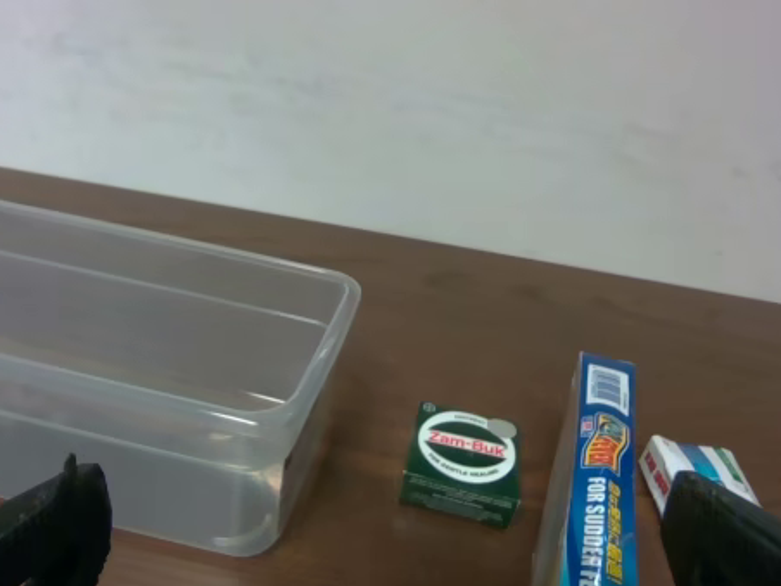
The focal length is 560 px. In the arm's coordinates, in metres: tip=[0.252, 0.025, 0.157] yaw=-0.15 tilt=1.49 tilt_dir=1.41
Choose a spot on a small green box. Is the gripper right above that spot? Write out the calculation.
Small green box: at (462, 472)
Going straight down, the gripper lands: below the picture
Error right in the picture ≈ 0.053 m
Error up in the picture ≈ 0.153 m
Picture right, in the arm's axes = (cos(yaw), sin(yaw)) = (cos(-0.15), sin(-0.15)) = (0.989, -0.149)
Picture up, in the arm's axes = (-sin(yaw), cos(yaw)) = (0.149, 0.989)
Move = error right * picture right + error up * picture up = 0.053 * (0.989, -0.149) + 0.153 * (0.149, 0.989) = (0.075, 0.143) m
Target = tip + move = (0.252, 0.025) + (0.075, 0.143) = (0.327, 0.168) m
Length of the move = sqrt(0.075^2 + 0.143^2) = 0.161 m
Lined up (within 0.02 m)? 0.161 >= 0.02, so no
